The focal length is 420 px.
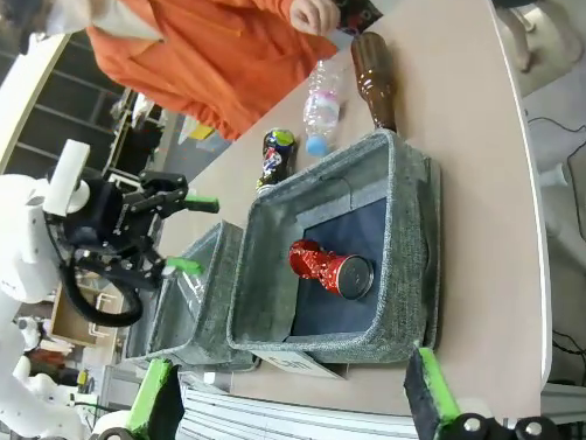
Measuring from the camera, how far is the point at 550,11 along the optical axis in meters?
1.25

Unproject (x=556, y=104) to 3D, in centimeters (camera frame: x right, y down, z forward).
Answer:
(86.6, -39.4, 117.8)

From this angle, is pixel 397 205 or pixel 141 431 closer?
pixel 141 431

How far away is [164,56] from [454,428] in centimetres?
102.5

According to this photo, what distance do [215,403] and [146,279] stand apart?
662mm

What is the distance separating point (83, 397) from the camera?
213.6cm

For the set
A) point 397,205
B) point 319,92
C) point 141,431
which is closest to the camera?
point 141,431

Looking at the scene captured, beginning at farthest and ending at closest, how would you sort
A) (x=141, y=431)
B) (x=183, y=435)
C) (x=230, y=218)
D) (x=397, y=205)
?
(x=183, y=435), (x=230, y=218), (x=397, y=205), (x=141, y=431)

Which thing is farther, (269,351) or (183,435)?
(183,435)

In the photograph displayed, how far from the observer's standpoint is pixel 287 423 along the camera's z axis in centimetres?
72.0

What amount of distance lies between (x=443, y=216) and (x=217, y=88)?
72.7cm

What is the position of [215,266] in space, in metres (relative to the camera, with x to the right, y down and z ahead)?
(-0.116, 0.070, 0.627)

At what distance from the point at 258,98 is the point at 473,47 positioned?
64.4 centimetres

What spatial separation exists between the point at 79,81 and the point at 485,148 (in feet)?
23.00

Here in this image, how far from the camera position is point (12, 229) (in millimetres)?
412

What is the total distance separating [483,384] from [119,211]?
414 mm

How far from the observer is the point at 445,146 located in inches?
17.64

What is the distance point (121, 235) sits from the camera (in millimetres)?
451

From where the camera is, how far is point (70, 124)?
19.211 feet

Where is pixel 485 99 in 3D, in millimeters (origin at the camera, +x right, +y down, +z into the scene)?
(210, -134, 421)

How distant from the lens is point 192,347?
583mm

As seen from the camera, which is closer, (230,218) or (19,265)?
(19,265)

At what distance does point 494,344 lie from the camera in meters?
0.33
